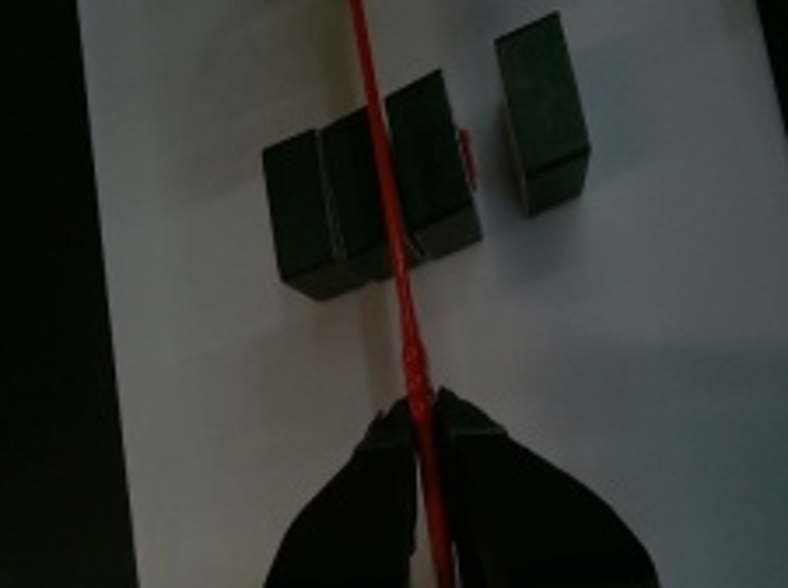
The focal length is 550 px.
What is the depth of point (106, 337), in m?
0.25
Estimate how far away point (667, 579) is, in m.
0.20
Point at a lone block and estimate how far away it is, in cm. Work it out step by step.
Pixel: (541, 110)
Endpoints: (504, 121), (580, 106)
Apparent span = √((580 − 504)² + (121 − 106)²) = 77 px
Physical span ≈ 2.4 cm
Distance = focal length × physical span / apparent span = 550 × 2.4 / 77 = 17.1 cm
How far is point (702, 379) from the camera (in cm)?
19.7
